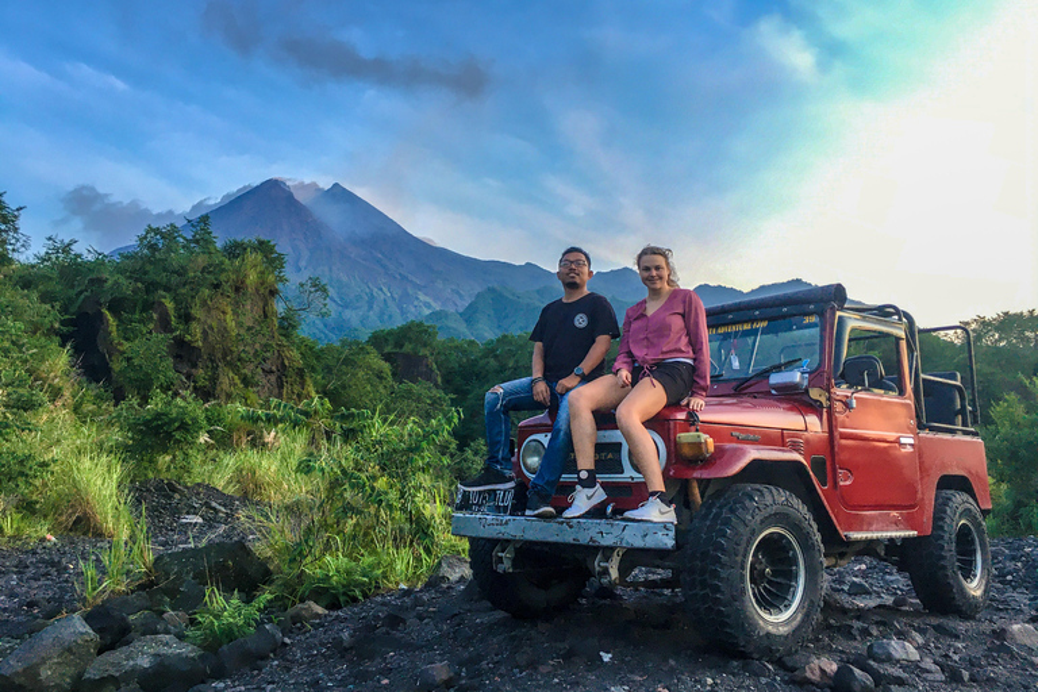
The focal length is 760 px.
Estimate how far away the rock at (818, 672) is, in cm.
397.9
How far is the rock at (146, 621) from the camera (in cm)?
535.2
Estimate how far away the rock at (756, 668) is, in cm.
396.0
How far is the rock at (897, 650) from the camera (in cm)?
443.4
